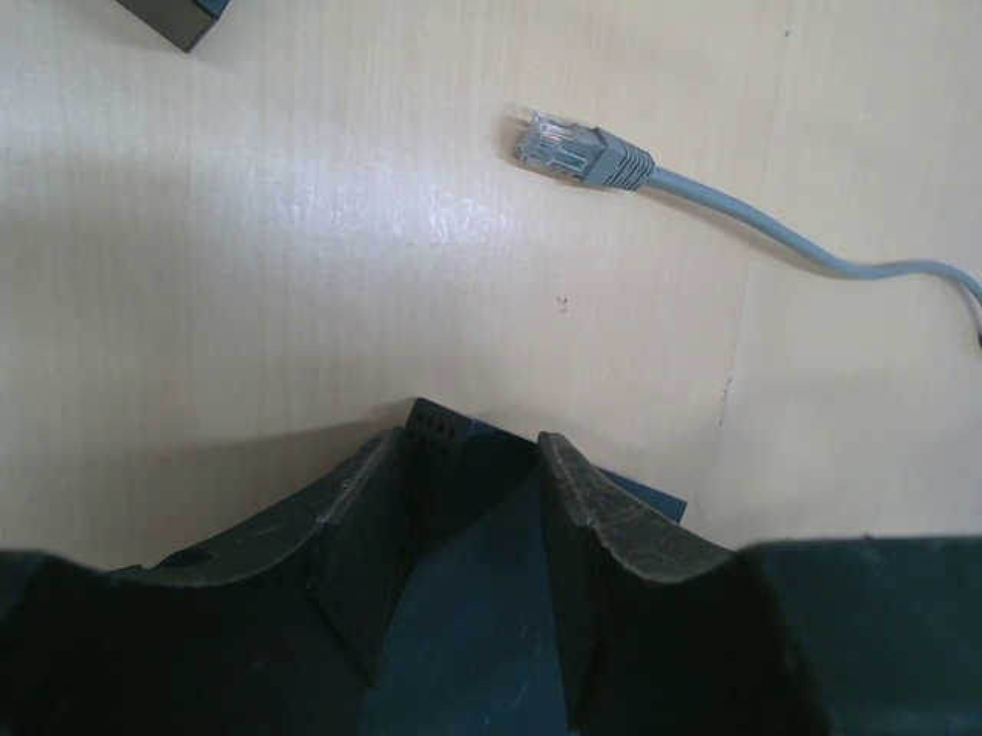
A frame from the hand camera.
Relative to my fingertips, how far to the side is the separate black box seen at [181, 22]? left 4.6 cm
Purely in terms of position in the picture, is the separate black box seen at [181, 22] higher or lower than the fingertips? higher
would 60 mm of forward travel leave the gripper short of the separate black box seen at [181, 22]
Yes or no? no
